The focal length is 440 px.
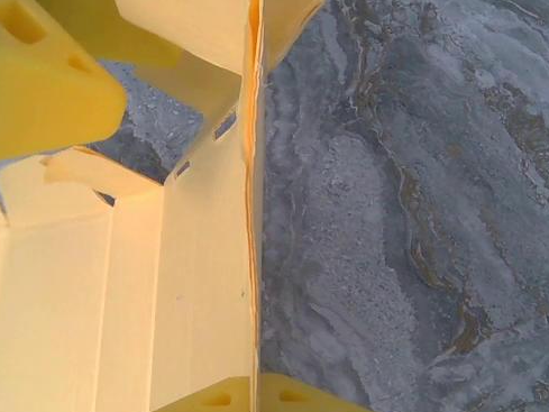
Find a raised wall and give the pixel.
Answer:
(209, 265)

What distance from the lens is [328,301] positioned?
283 millimetres

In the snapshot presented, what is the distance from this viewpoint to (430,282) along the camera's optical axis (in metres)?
0.282

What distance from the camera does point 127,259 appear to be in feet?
0.870

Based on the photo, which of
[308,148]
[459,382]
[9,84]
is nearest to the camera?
[9,84]

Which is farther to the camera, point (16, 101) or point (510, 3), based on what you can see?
point (510, 3)

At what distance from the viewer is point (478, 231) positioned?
29.2 cm

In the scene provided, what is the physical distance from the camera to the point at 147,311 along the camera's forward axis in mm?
254

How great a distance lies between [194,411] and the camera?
0.073 meters

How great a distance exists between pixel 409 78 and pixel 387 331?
189mm

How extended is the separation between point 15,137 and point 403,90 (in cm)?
29.2

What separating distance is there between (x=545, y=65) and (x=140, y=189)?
30.2cm

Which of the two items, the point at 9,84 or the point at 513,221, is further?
the point at 513,221

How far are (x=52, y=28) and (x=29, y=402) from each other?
0.240 m

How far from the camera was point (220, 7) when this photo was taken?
9.5cm

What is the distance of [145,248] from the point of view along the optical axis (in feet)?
0.869

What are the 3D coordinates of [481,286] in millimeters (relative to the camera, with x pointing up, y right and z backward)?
(-51, 129, -279)

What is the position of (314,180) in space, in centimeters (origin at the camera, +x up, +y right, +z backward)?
(1.8, 2.8, -31.5)
